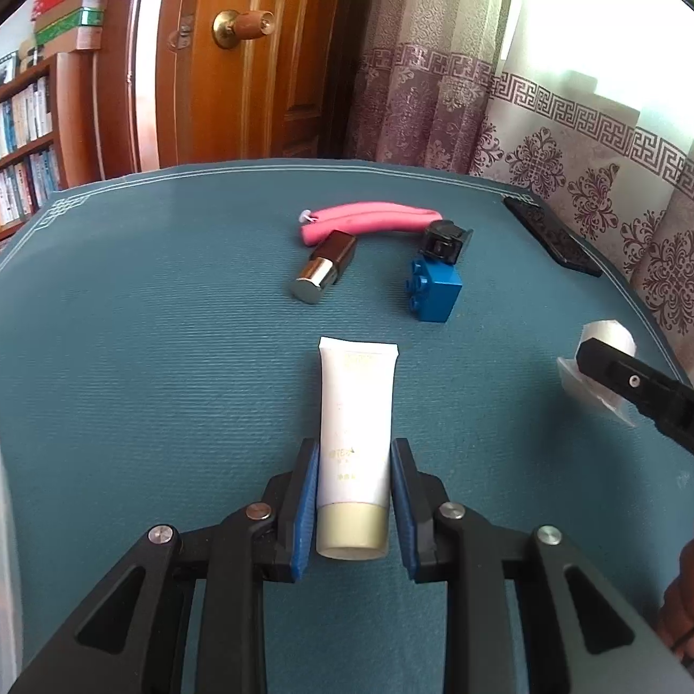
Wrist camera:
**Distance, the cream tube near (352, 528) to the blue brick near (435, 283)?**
It's about 0.133 metres.

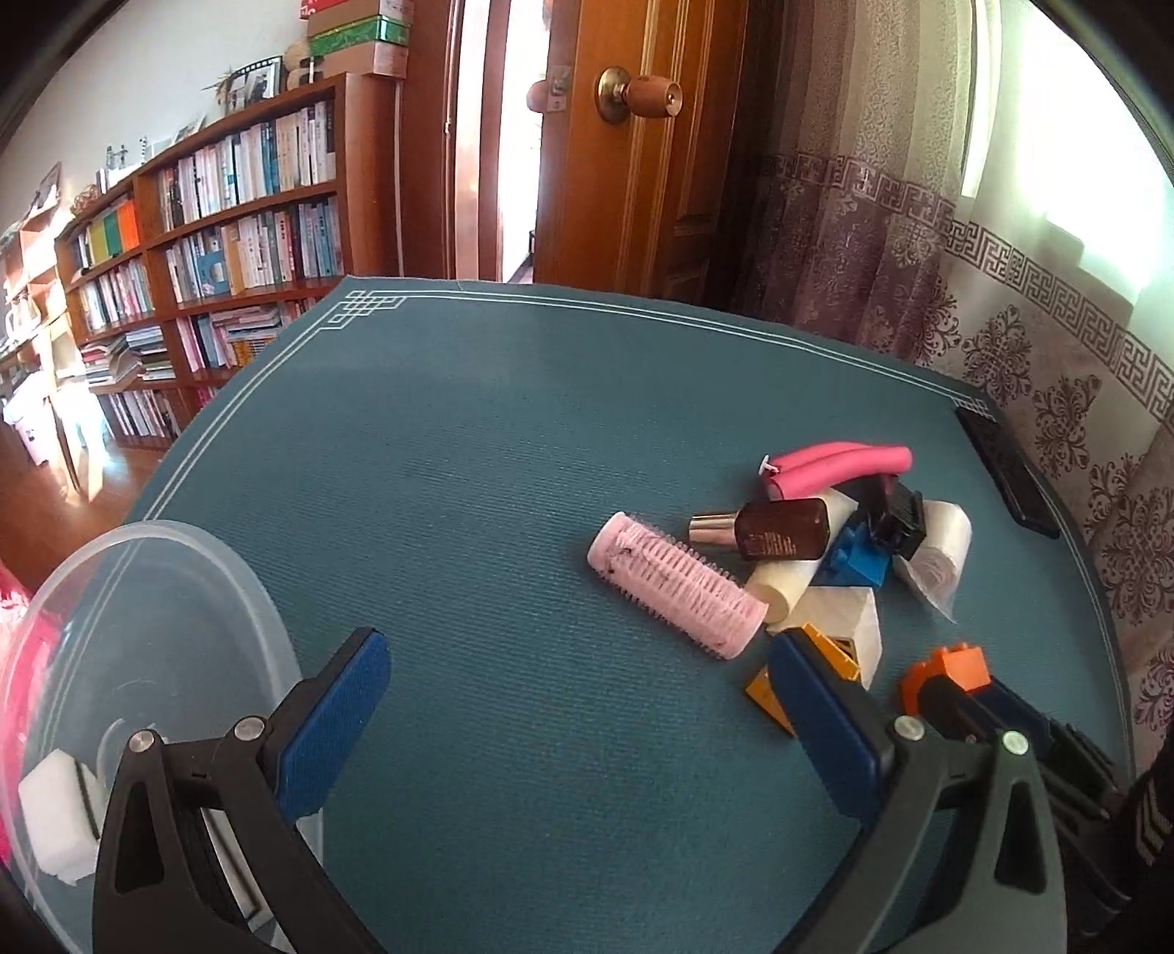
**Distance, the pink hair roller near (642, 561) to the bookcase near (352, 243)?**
It's about 0.982 metres.

